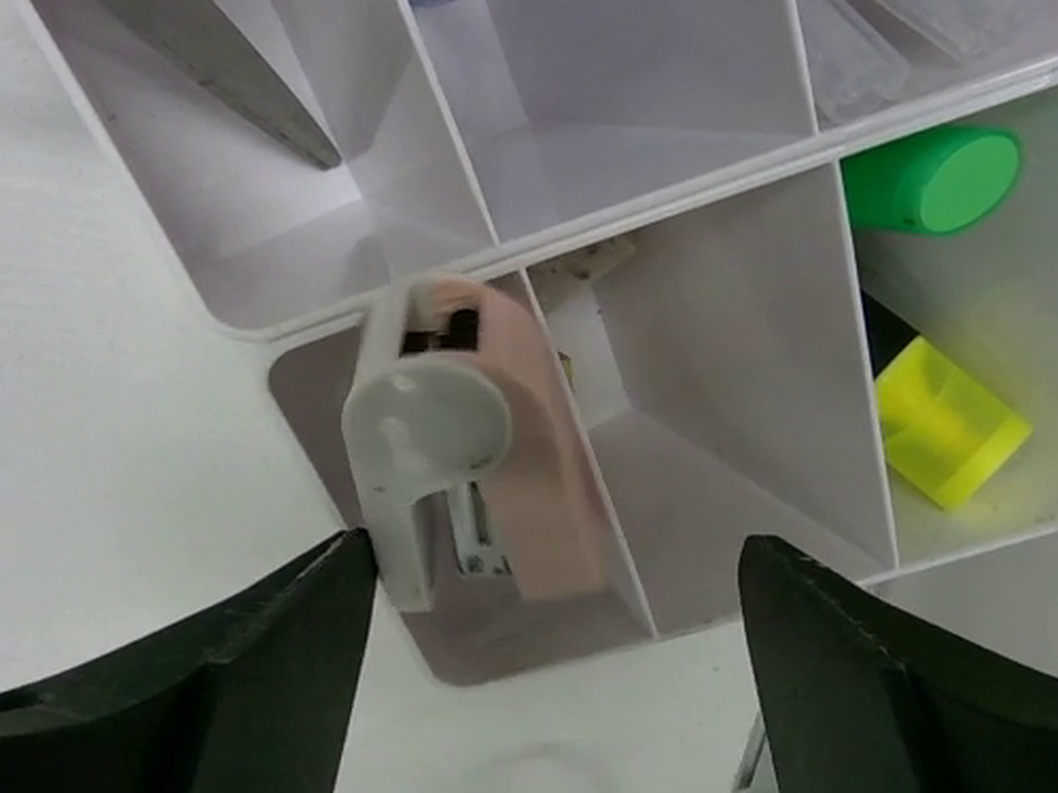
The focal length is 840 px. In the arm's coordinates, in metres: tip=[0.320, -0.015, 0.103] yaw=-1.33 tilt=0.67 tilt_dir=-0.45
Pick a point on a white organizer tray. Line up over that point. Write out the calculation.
White organizer tray: at (645, 162)
Spot straight below the gripper: (552, 550)
Gap right in the image ≈ 0.027 m
Gap up in the image ≈ 0.064 m
Image right, in the arm's axes = (cos(yaw), sin(yaw)) = (cos(-1.33), sin(-1.33)) = (0.238, -0.971)
Image up, in the arm's axes = (-sin(yaw), cos(yaw)) = (0.971, 0.238)
Move = gap right × image right + gap up × image up = 0.027 × (0.238, -0.971) + 0.064 × (0.971, 0.238) = (0.069, -0.011) m
New position = tip + move = (0.320, -0.015) + (0.069, -0.011) = (0.389, -0.026) m
Length of the move = √(0.069² + (-0.011)²) = 0.070 m
Already lined up (within 0.02 m)? 0.070 ≥ 0.02, so no
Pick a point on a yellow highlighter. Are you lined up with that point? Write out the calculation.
Yellow highlighter: at (953, 427)
Spot straight below the gripper: (552, 550)
Gap right in the image ≈ 0.097 m
Gap up in the image ≈ 0.008 m
Image right, in the arm's axes = (cos(yaw), sin(yaw)) = (cos(-1.33), sin(-1.33)) = (0.238, -0.971)
Image up, in the arm's axes = (-sin(yaw), cos(yaw)) = (0.971, 0.238)
Move = gap right × image right + gap up × image up = 0.097 × (0.238, -0.971) + 0.008 × (0.971, 0.238) = (0.031, -0.092) m
New position = tip + move = (0.320, -0.015) + (0.031, -0.092) = (0.351, -0.107) m
Length of the move = √(0.031² + (-0.092)²) = 0.097 m
Lined up (within 0.02 m)? 0.097 ≥ 0.02, so no
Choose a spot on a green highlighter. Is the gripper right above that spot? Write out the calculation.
Green highlighter: at (931, 179)
Spot straight below the gripper: (552, 550)
Gap right in the image ≈ 0.056 m
Gap up in the image ≈ 0.063 m
Image right, in the arm's axes = (cos(yaw), sin(yaw)) = (cos(-1.33), sin(-1.33)) = (0.238, -0.971)
Image up, in the arm's axes = (-sin(yaw), cos(yaw)) = (0.971, 0.238)
Move = gap right × image right + gap up × image up = 0.056 × (0.238, -0.971) + 0.063 × (0.971, 0.238) = (0.075, -0.039) m
New position = tip + move = (0.320, -0.015) + (0.075, -0.039) = (0.395, -0.054) m
Length of the move = √(0.075² + (-0.039)²) = 0.085 m
Lined up (within 0.02 m)? 0.085 ≥ 0.02, so no
